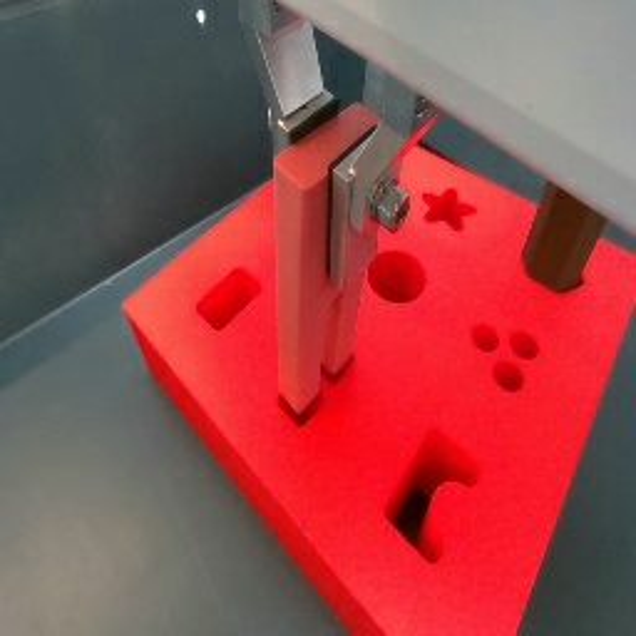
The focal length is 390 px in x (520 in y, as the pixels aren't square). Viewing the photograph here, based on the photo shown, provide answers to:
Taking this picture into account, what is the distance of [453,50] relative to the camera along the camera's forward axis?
69mm

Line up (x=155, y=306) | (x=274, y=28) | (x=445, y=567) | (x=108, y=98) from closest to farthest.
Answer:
(x=274, y=28) → (x=445, y=567) → (x=155, y=306) → (x=108, y=98)

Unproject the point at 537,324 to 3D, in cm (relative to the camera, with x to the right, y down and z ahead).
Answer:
(12.5, 0.3, 21.3)

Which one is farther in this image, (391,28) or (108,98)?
(108,98)

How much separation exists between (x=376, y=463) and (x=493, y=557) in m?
0.053

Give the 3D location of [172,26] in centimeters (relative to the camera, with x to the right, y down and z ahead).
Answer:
(-10.6, -16.9, 29.6)

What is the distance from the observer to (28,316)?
0.958 ft

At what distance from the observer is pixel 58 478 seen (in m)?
0.230

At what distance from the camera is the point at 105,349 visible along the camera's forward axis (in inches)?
10.99

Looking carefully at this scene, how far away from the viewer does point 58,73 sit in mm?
262

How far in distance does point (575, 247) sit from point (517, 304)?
0.036 metres

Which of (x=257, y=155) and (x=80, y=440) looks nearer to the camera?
(x=80, y=440)

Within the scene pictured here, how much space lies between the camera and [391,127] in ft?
0.345

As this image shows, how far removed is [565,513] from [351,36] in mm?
219

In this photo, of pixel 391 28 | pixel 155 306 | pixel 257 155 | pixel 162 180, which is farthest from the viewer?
pixel 257 155

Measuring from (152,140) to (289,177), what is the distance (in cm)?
24.2

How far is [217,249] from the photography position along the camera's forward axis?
0.254 metres

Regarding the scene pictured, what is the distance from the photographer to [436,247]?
24.8 centimetres

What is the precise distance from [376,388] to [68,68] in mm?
263

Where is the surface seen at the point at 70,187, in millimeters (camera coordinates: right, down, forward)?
(-178, -73, 285)

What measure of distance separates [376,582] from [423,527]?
35 mm

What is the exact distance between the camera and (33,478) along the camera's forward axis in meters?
0.230
